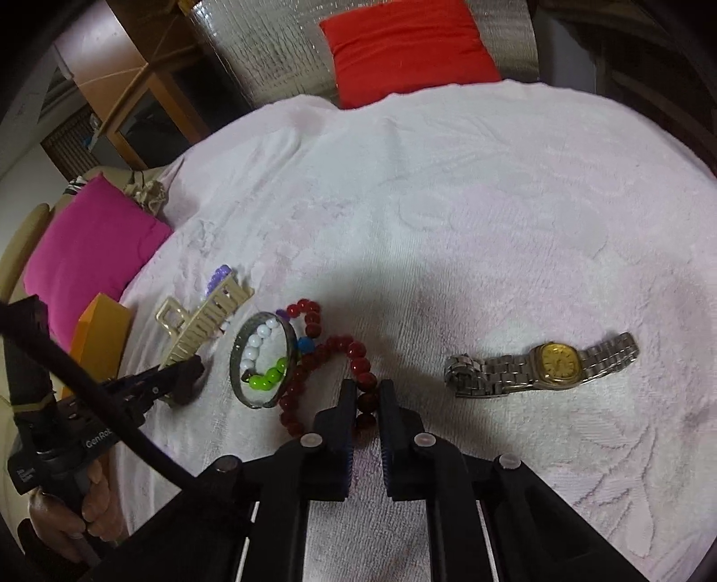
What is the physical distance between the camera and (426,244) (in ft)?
0.55

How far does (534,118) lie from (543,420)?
0.34 m

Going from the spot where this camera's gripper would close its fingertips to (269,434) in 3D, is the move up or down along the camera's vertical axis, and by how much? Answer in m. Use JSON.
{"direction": "down", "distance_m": 0.031}

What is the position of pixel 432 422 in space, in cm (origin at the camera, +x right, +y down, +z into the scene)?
(3.1, 4.9, 11.5)

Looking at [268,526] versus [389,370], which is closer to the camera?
[268,526]

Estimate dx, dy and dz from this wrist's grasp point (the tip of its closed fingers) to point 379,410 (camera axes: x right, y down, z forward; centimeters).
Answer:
(0.5, -0.1, -3.0)

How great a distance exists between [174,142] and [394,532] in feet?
3.68

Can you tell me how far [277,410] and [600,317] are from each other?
0.19 m

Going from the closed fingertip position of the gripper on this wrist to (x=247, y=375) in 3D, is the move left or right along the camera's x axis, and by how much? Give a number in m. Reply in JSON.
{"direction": "left", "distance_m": 0.076}

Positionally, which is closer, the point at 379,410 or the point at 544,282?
the point at 379,410

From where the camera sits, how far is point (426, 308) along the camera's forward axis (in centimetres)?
14.6

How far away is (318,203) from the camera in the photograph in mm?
238

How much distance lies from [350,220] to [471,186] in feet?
0.32

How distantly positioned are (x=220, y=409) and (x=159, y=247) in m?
0.46

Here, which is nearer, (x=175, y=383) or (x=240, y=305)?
(x=175, y=383)

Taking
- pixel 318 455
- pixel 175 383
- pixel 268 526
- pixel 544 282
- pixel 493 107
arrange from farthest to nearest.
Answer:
pixel 493 107, pixel 175 383, pixel 544 282, pixel 318 455, pixel 268 526

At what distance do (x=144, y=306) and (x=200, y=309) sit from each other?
22.0 cm

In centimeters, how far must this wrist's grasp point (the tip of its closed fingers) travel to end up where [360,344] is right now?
2.4

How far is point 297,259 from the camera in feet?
0.67

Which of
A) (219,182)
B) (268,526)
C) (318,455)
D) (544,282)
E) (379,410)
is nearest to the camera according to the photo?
(268,526)

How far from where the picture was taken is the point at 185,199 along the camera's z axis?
49.1 centimetres

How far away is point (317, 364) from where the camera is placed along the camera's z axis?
0.15 m

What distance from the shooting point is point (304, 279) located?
0.19 meters

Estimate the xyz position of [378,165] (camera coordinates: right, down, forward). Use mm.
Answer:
(15, -146, 242)

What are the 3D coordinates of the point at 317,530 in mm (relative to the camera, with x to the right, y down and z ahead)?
(-22, 106, 103)

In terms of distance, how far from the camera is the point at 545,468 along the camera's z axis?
85 mm

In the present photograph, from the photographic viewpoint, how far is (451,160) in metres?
0.21
